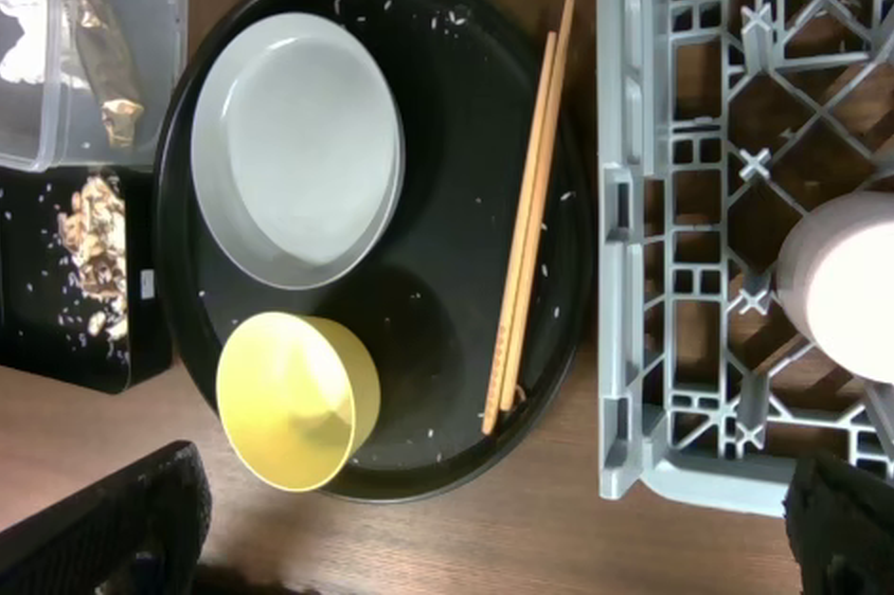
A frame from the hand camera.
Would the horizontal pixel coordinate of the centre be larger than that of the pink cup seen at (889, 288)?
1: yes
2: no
2
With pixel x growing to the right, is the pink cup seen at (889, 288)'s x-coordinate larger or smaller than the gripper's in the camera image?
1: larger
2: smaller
1
